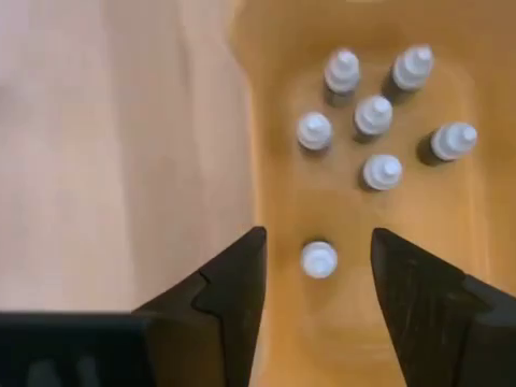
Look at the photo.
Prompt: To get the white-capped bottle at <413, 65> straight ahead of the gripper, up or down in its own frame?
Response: up

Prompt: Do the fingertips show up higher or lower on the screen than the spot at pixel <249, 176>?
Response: lower

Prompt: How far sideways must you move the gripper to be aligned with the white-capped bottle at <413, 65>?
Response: 5.0 cm right

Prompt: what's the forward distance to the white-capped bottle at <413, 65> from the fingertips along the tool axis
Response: 7.8 cm

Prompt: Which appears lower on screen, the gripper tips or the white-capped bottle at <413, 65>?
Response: the gripper tips

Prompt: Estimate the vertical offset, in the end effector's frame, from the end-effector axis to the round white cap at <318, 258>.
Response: 3.1 cm down

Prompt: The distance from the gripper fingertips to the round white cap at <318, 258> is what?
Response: 5.6 cm

